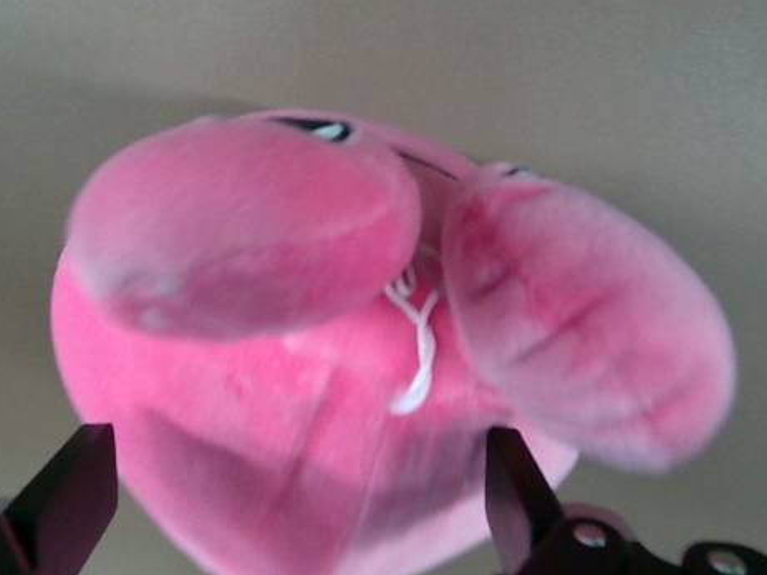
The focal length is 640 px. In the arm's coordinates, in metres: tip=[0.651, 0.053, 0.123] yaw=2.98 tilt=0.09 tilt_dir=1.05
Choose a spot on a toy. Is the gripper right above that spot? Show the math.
Toy: pixel (307, 300)
Going straight down, the gripper lands at: (308, 444)
Error right in the image ≈ 0.006 m
Error up in the image ≈ 0.059 m
Image right, in the arm's axes = (cos(yaw), sin(yaw)) = (cos(2.98), sin(2.98)) = (-0.987, 0.161)
Image up, in the arm's axes = (-sin(yaw), cos(yaw)) = (-0.161, -0.987)
Move = error right * image right + error up * image up = 0.006 * (-0.987, 0.161) + 0.059 * (-0.161, -0.987) = (-0.015, -0.057) m
Goal = tip + move = (0.651, 0.053) + (-0.015, -0.057) = (0.636, -0.004) m
Distance to move = sqrt((-0.015)^2 + (-0.057)^2) = 0.059 m
Lined up (within 0.02 m)? 0.059 >= 0.02, so no
